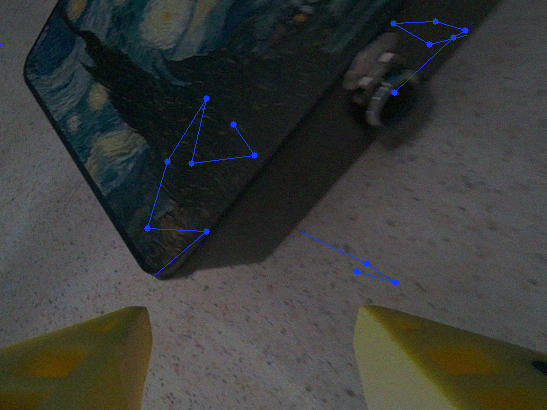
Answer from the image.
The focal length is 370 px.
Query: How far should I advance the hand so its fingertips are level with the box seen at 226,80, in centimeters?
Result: approx. 8.3 centimetres
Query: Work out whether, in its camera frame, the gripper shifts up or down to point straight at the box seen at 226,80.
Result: up
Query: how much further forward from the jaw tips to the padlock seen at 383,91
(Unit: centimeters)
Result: approx. 7.8 centimetres
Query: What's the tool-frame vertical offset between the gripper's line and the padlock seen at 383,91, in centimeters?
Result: 4.2 centimetres up
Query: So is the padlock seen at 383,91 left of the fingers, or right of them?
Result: right
